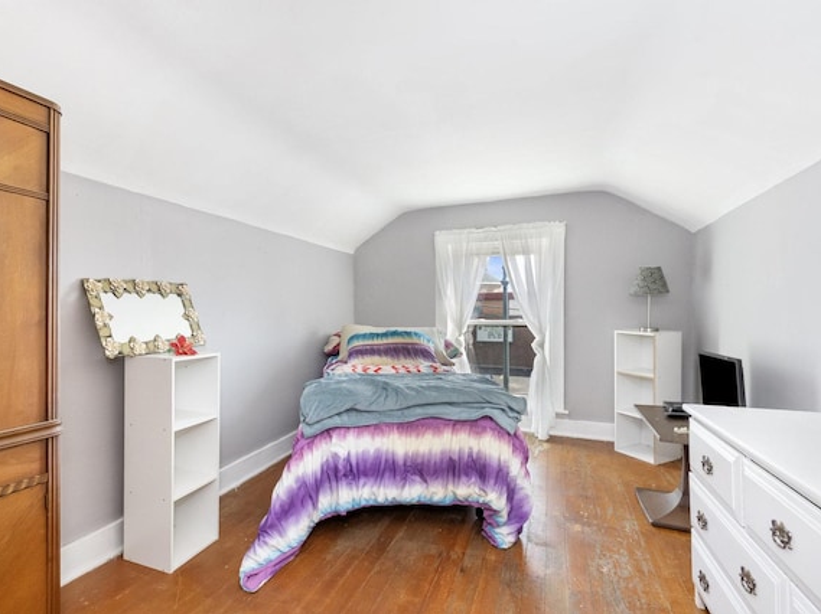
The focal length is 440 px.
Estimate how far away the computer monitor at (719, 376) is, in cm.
268.7
